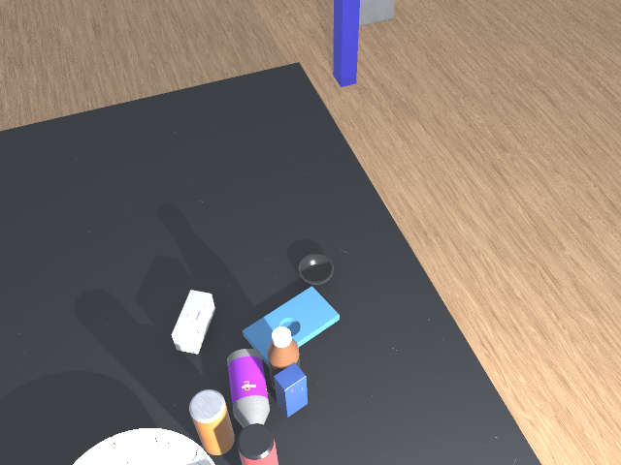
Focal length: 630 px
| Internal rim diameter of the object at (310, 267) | 66 mm |
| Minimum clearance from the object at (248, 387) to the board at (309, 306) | 6 mm |
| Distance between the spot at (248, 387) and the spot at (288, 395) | 71 mm |
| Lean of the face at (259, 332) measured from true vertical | 90° |
